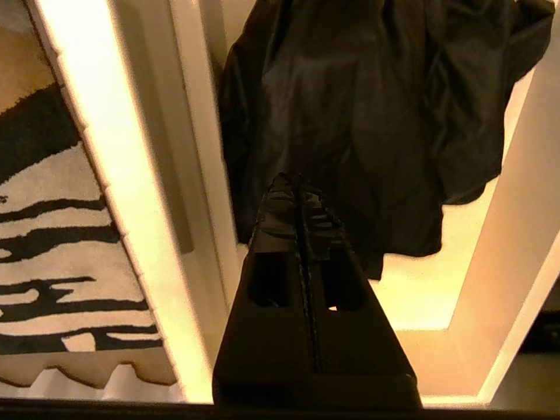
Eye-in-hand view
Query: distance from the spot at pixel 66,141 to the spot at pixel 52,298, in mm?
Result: 341
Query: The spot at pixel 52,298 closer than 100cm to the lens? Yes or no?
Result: Yes
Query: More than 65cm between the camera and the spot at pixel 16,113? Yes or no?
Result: No
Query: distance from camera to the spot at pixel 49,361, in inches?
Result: 31.6
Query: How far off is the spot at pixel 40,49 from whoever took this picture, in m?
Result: 0.455
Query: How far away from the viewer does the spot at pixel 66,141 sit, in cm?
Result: 52.7
